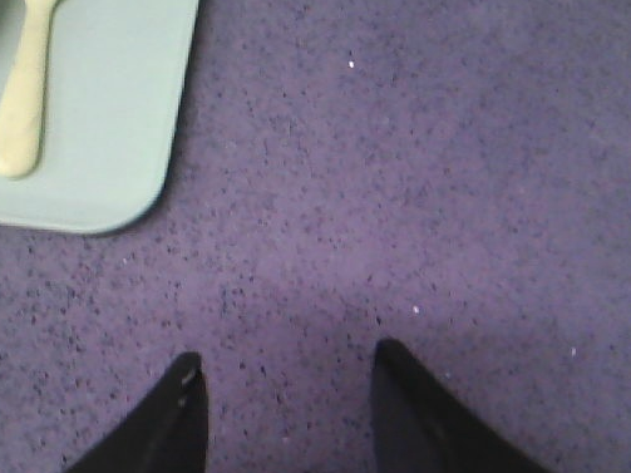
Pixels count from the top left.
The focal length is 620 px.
> How much more depth does pixel x=232, y=75 have than pixel x=104, y=453?
Roughly 249 mm
> Based on this photo, what's the distance between pixel x=23, y=361 and pixel x=232, y=75?
Roughly 175 mm
> I'm trying to tell which is farther from the camera, pixel x=57, y=108 or pixel x=23, y=361.
Pixel x=57, y=108
> Depth to pixel x=420, y=305, please.
Roughly 294 mm
> Tell me the distance from the viewpoint to pixel x=139, y=254.
Roughly 281 mm
> how far apart pixel x=104, y=453 and pixel x=422, y=358
Roughly 220 mm
